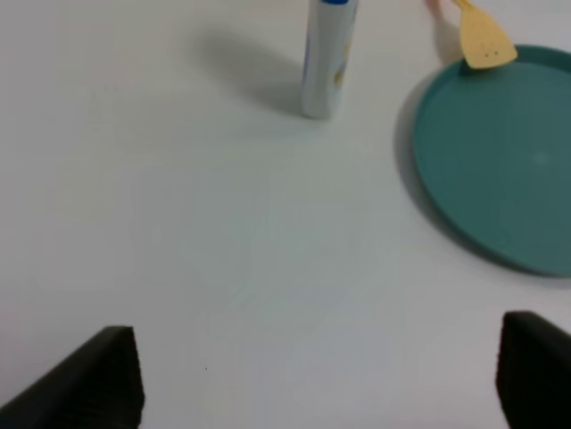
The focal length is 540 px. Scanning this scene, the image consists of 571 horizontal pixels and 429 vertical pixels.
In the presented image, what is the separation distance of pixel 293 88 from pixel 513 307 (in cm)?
24.2

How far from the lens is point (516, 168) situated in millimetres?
434

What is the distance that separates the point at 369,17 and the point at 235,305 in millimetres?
311

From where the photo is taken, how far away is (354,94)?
0.46 m

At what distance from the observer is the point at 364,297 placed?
36.7 centimetres

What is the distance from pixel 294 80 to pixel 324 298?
19.9 cm

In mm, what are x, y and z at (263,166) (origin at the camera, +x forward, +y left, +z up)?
(417, 16, 35)

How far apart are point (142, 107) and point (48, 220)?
11.8 centimetres

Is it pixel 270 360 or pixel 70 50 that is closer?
pixel 270 360

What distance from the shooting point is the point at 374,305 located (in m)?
0.36

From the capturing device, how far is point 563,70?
494 mm

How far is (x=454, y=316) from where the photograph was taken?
366 millimetres

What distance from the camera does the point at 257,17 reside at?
0.50 m

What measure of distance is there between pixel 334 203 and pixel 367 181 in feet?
0.11

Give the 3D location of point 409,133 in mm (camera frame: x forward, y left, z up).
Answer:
(446, -103, 64)

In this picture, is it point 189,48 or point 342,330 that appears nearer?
point 342,330

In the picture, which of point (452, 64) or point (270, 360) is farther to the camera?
point (452, 64)

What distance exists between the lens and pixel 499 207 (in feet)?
1.35

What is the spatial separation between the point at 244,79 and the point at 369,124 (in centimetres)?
11.3

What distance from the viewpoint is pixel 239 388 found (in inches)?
12.98

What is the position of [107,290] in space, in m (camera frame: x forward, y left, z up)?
(0.355, 0.115, -0.052)
